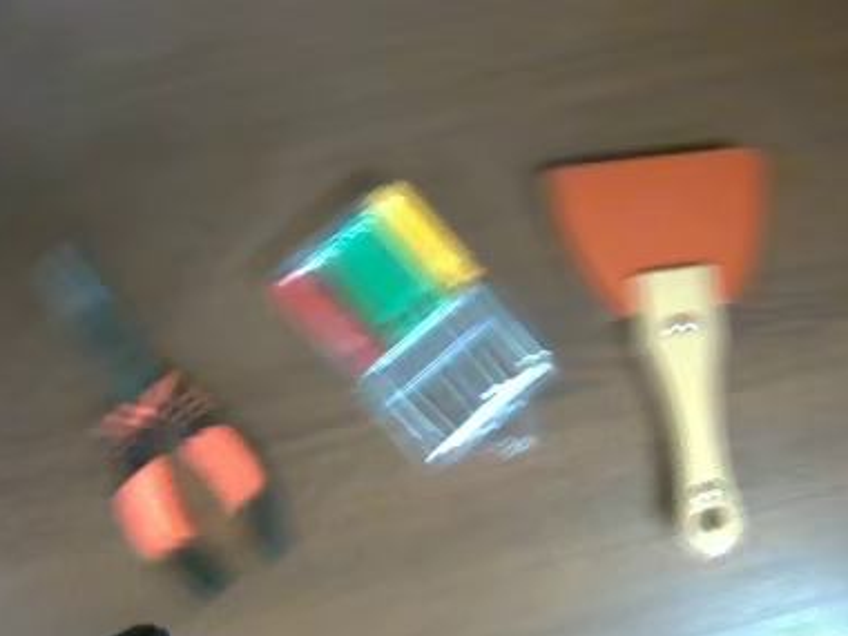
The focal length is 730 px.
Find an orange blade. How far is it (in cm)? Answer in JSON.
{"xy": [650, 210], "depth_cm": 33.0}
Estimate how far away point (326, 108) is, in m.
0.336
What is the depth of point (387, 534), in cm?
32.4
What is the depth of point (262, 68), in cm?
33.6
